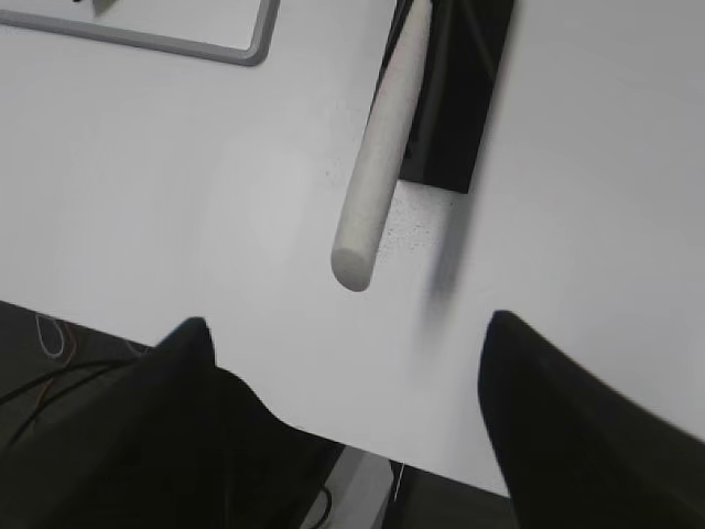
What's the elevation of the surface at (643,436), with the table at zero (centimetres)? About 28.8 cm
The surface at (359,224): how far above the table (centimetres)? About 14.7 cm
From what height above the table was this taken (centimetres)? About 36.8 cm
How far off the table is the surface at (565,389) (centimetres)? About 27.8 cm
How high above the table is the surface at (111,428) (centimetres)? About 29.8 cm
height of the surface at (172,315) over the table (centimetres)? About 0.0 cm
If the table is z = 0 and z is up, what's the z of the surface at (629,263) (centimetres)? About 0.0 cm
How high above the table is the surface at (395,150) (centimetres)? About 13.9 cm
